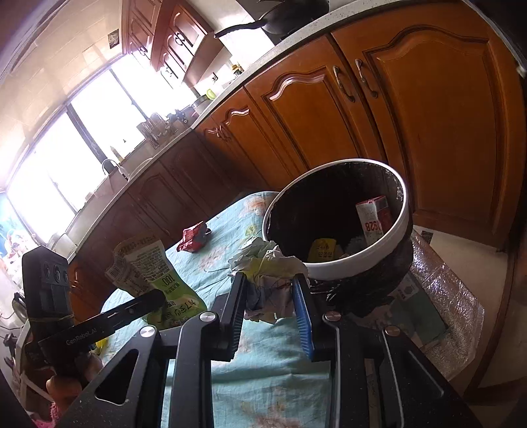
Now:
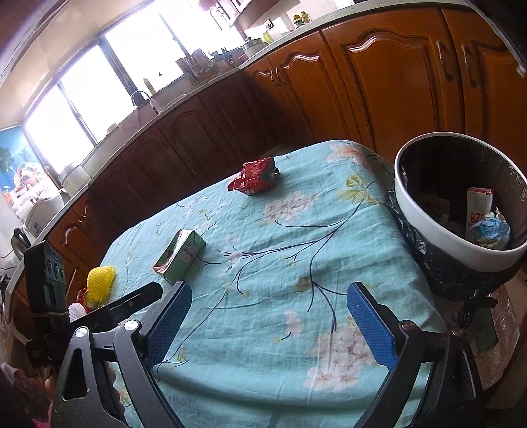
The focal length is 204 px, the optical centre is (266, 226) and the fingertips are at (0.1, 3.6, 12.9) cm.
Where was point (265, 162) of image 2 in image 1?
[197, 227]
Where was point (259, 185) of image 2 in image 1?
[194, 245]
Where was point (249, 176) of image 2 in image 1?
[187, 239]
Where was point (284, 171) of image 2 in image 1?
[214, 230]
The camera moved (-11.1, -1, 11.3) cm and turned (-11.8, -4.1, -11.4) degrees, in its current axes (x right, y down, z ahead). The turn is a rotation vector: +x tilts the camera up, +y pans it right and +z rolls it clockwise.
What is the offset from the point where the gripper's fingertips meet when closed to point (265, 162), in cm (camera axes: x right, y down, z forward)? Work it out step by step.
Match in image 1: (197, 227)
Lens distortion: too large to triangulate
Depth ≈ 32.5 cm
Right of the camera ≈ -0.2 cm
Down from the camera ≈ -10.5 cm
From the fingertips = (right, down, depth) - fingertips = (-0.2, -10.5, 32.5) - (0.1, 3.6, 12.9) = (-0.3, -14.1, 19.6) cm
Between the fingers? no
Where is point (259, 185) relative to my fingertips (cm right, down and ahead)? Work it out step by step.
Match in image 1: (194, 245)
Lens distortion: too large to triangulate
Depth ≈ 31.5 cm
Right of the camera = (x - centre x) * depth / focal length = (259 - 266) * 31.5 / 204 = -1.1 cm
Down from the camera = (y - centre y) * depth / focal length = (185 - 226) * 31.5 / 204 = -6.3 cm
From the fingertips = (right, down, depth) - fingertips = (-1.1, -6.3, 31.5) - (0.1, 3.6, 12.9) = (-1.2, -9.9, 18.6) cm
Between the fingers? no
